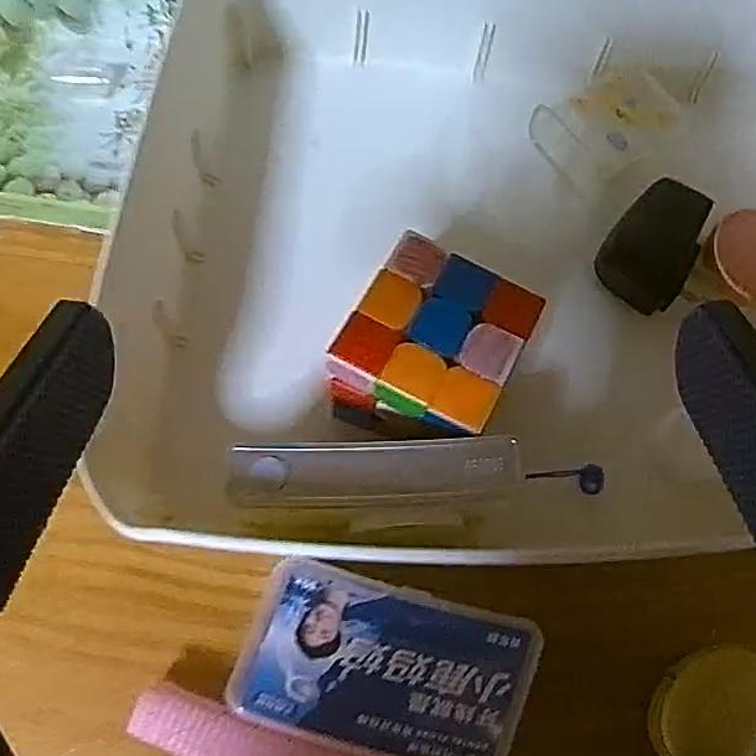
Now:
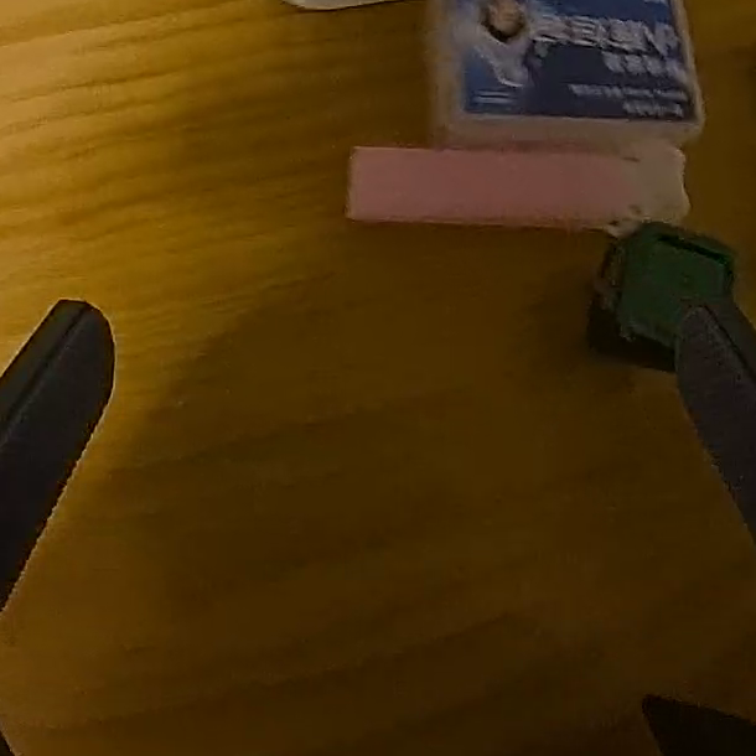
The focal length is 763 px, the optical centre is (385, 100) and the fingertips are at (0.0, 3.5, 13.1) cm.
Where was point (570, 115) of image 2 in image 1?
[344, 740]
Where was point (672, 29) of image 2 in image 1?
[510, 677]
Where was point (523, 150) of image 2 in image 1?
[294, 742]
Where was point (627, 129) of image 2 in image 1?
out of view
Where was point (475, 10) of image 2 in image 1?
[293, 616]
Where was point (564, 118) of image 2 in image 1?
[337, 740]
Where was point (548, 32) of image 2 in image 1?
[359, 659]
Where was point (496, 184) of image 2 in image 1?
out of view
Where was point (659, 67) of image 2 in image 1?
[470, 716]
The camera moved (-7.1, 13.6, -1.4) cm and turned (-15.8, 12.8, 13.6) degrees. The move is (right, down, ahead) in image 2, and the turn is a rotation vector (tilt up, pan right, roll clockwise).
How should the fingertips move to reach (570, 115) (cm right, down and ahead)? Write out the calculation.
Match in image 1: (344, 740)
Lens distortion: too large to triangulate
Depth ≈ 22.5 cm
Right of the camera ≈ 5.6 cm
Down from the camera ≈ 0.5 cm
From the fingertips = (right, down, depth) − fingertips = (5.6, 0.5, 22.5) − (0.0, 3.5, 13.1) = (5.6, -3.0, 9.4) cm
If I closed now, would that point be between the fingertips? no
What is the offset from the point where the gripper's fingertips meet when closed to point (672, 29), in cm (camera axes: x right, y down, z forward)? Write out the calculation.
Match in image 1: (510, 677)
Lens distortion: too large to triangulate
Depth ≈ 24.5 cm
Right of the camera ≈ 9.7 cm
Down from the camera ≈ -2.4 cm
From the fingertips = (right, down, depth) − fingertips = (9.7, -2.4, 24.5) − (0.0, 3.5, 13.1) = (9.7, -5.9, 11.4) cm
If I closed now, would that point be between the fingertips? no
